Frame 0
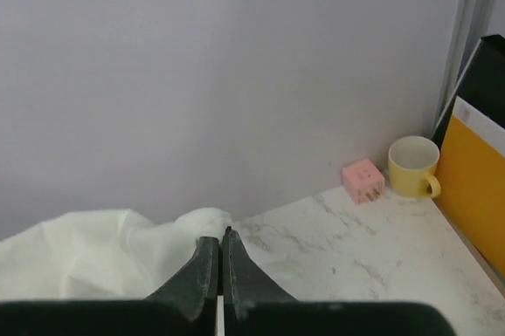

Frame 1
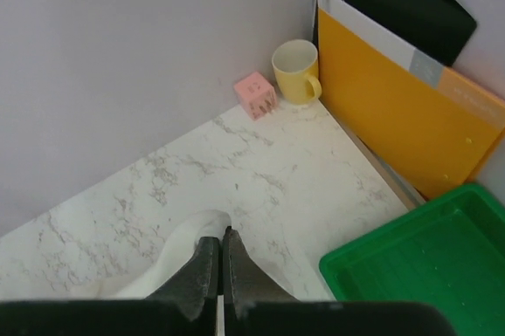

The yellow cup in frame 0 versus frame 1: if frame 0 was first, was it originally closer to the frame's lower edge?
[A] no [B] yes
B
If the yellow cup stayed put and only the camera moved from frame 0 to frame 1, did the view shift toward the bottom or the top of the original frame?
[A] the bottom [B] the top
A
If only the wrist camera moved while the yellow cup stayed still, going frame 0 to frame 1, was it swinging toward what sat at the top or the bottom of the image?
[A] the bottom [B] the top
A
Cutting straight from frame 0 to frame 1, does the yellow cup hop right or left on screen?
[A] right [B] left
B
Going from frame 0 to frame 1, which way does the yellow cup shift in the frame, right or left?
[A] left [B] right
A
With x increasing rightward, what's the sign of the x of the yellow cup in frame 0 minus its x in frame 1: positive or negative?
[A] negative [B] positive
B
